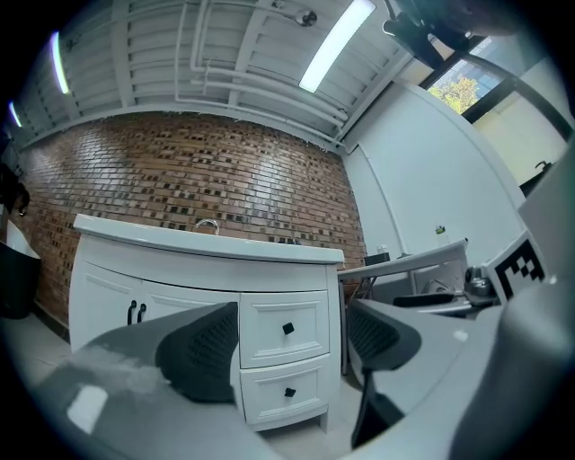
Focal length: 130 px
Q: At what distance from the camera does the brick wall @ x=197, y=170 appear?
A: Somewhere near 89.6 cm.
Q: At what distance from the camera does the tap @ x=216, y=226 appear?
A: Somewhere near 79.4 cm.
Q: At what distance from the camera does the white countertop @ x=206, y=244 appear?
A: Somewhere near 31.9 cm.
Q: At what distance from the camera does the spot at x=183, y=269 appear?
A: Somewhere near 30.6 cm.
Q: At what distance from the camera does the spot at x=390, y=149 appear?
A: Somewhere near 106.4 cm.
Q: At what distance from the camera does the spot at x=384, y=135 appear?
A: Somewhere near 112.0 cm.
